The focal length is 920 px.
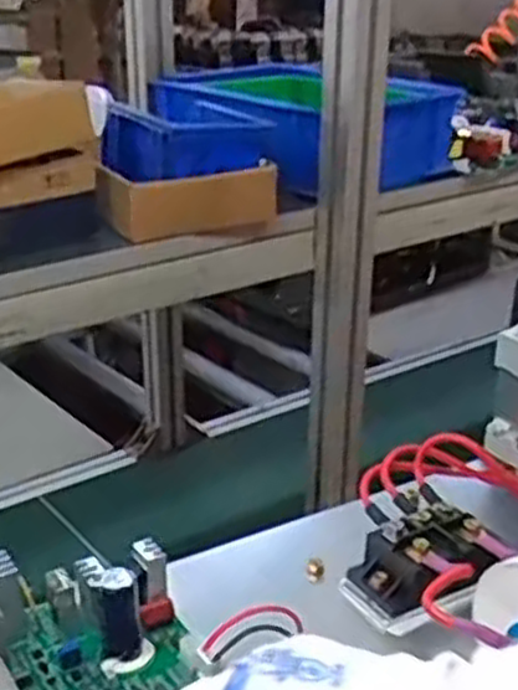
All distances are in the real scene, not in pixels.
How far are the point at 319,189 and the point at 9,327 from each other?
1.080 feet

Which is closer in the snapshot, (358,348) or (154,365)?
(358,348)

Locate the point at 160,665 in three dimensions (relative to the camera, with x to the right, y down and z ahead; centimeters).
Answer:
(-4.3, 14.0, 39.1)

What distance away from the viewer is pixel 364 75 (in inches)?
32.48

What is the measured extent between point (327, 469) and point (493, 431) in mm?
473

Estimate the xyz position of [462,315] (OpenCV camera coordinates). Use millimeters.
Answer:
(393, -54, 1823)

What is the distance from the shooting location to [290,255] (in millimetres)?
915

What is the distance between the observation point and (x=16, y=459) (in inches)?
53.06

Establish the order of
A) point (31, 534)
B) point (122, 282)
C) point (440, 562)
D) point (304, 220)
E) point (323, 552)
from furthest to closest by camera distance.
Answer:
point (31, 534) → point (304, 220) → point (122, 282) → point (323, 552) → point (440, 562)

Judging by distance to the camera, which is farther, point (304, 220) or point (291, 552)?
point (304, 220)

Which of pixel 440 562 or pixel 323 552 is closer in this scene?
pixel 440 562

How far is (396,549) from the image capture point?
45.9cm

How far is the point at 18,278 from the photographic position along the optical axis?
0.736 m

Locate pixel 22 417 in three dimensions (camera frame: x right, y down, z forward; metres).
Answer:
(-0.372, 0.114, 1.437)

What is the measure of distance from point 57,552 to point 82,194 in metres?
0.459

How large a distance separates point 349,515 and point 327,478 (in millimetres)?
500

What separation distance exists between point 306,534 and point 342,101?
458 millimetres

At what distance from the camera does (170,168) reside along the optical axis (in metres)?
0.828

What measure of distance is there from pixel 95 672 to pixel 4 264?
1.454 ft

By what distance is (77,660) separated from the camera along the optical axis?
390 millimetres

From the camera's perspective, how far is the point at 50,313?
754 millimetres

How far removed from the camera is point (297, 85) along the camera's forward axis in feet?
3.794

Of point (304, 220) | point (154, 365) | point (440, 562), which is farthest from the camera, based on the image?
point (154, 365)
